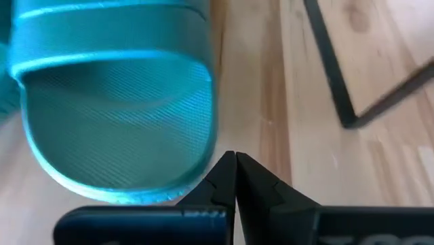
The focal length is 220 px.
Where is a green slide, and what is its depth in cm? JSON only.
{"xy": [116, 102], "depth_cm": 12.1}
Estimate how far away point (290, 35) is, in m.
0.170
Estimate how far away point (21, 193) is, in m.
0.112
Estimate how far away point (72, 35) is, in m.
0.098
